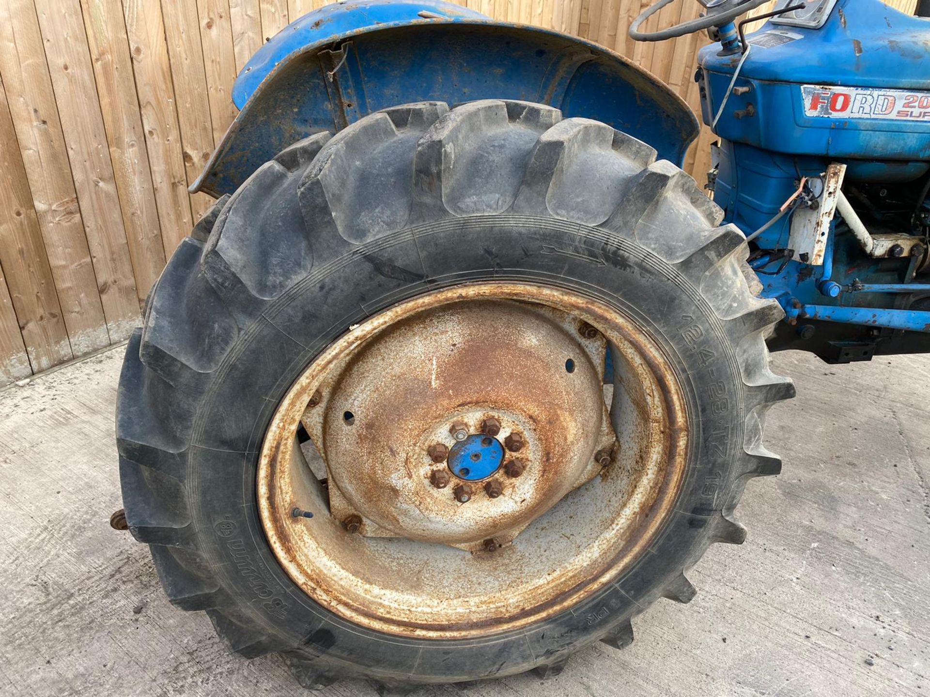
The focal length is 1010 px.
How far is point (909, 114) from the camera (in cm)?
213.1
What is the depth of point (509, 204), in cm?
152.6
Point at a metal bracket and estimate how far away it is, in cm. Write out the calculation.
Pixel: (816, 218)
Opposite edges: (801, 257), (837, 162)
Apparent size = sqrt((837 - 801)**2 + (257 - 162)**2) = 102 px
Real size ~ 21.9 cm
Distance = focal length * real size / apparent size = 1010 * 21.9 / 102 = 216.9 cm
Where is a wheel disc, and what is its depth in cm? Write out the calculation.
Pixel: (473, 461)
Opposite edges: (265, 532), (682, 390)
Apparent size = sqrt((682 - 265)**2 + (532 - 390)**2) = 441 px
Real size ~ 76.1 cm
Distance = focal length * real size / apparent size = 1010 * 76.1 / 441 = 174.3 cm
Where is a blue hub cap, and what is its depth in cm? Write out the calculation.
Pixel: (476, 457)
Opposite edges: (449, 466), (503, 448)
Apparent size = sqrt((503 - 449)**2 + (466 - 448)**2) = 57 px
Real size ~ 9.7 cm
Distance = focal length * real size / apparent size = 1010 * 9.7 / 57 = 171.9 cm
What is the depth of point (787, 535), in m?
2.365
